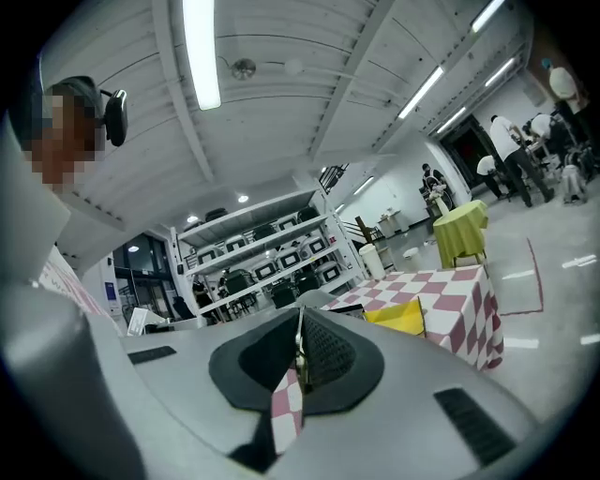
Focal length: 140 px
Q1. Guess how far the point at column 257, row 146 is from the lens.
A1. Estimated at 6.8 ft.

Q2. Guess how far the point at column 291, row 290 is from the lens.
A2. Estimated at 5.6 ft.

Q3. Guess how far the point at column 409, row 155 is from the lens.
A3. Estimated at 11.3 ft.

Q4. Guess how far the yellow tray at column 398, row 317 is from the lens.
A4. Estimated at 1.1 ft.

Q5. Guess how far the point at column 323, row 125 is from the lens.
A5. Estimated at 6.7 ft.

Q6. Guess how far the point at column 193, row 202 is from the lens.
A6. Estimated at 7.0 ft.

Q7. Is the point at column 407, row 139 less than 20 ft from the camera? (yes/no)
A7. Yes

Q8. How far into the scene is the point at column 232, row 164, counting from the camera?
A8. I'd say 7.1 ft.

